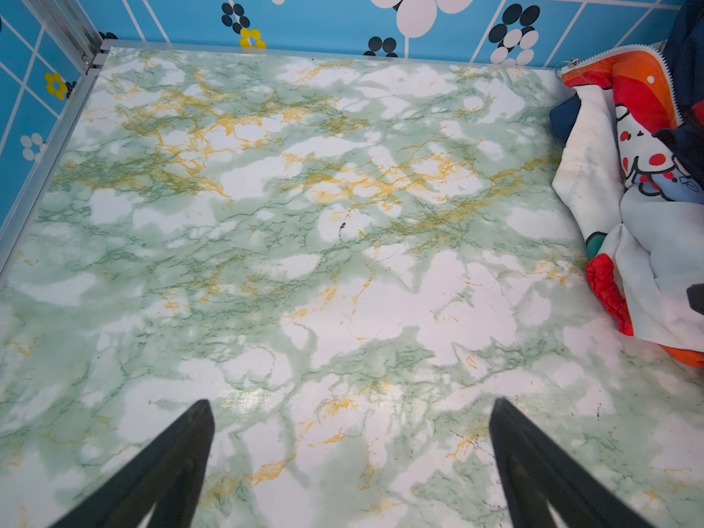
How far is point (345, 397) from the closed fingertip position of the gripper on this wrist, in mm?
179

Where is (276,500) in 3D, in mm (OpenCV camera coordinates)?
(-59, 170, 238)

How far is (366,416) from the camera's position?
26.1cm

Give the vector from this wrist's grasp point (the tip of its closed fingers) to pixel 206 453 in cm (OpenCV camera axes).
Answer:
(-4.5, 1.1, 0.0)

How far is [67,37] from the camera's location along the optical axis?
1.249 feet

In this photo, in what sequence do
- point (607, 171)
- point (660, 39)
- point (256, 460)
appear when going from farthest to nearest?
point (660, 39)
point (607, 171)
point (256, 460)

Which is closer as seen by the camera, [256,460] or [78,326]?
[256,460]

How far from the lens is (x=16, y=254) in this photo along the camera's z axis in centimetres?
28.4

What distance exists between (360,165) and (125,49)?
35.8 cm

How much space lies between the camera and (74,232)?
29.5 cm

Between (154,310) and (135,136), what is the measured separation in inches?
8.01

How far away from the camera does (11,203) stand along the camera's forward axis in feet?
1.133

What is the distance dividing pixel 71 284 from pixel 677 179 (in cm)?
58.3

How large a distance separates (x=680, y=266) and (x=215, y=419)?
0.401 m

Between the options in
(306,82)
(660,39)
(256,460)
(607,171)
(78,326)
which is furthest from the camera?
(660,39)

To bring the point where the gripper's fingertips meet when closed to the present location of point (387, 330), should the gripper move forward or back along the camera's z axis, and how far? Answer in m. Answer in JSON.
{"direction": "forward", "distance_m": 0.189}

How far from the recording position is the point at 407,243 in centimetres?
31.8

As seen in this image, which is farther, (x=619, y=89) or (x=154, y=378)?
(x=619, y=89)

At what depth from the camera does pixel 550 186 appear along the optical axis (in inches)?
14.00

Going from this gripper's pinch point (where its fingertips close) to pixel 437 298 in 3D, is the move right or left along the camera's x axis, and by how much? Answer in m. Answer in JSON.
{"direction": "right", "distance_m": 0.088}

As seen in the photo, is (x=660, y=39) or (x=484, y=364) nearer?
(x=484, y=364)

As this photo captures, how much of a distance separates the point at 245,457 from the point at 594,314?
350 millimetres

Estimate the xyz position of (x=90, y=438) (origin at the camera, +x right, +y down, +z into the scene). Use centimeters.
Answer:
(-20.8, 13.0, 24.2)

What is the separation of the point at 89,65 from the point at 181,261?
0.360 metres

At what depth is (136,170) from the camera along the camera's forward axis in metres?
0.323

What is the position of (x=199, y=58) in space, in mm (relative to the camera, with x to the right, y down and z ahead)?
(-208, -262, 386)

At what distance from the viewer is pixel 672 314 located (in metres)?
0.239
